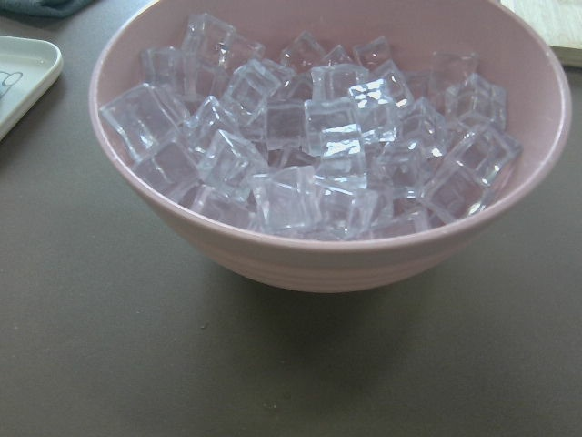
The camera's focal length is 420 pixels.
I'd like to know how much farther pixel (55, 186) is than pixel (523, 299) from where the camera is. Answer in cm. Answer in JSON. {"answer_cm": 4.8}
Pixel (195, 367) is how far from the camera? Answer in cm. Answer in JSON. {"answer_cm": 20.2}
Depth-wise, which is further back, pixel (371, 215) or pixel (481, 88)? Answer in JSON. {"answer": "pixel (481, 88)"}
Depth reading at pixel (483, 176)? Answer in cm. Answer in JSON. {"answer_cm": 18.8}
What's the camera depth reading for pixel (262, 183)? Answer in cm. Answer in JSON. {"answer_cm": 17.2}
